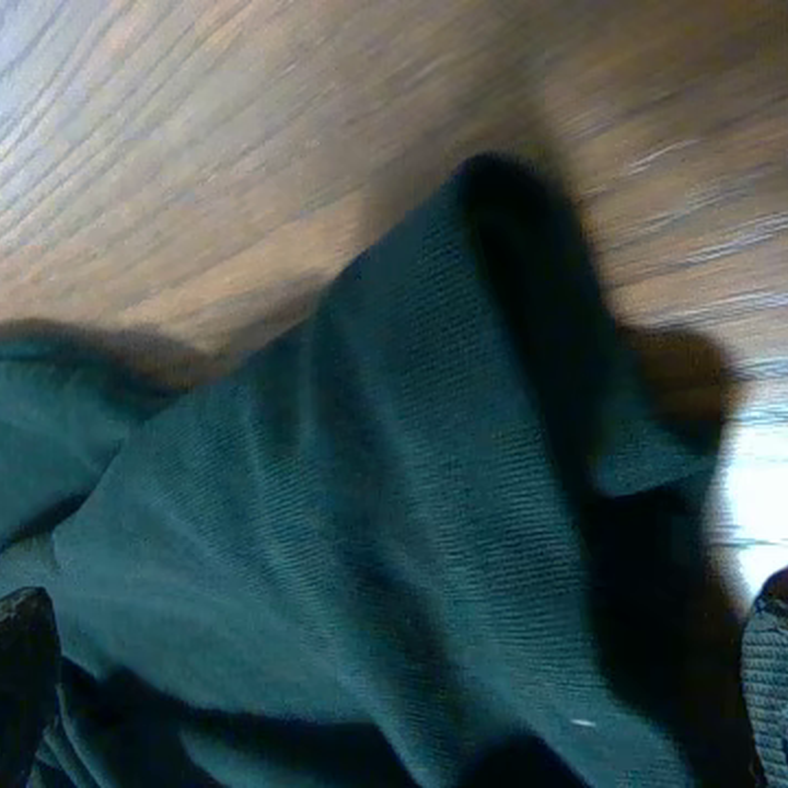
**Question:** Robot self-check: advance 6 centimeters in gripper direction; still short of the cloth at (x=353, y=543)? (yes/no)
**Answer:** no

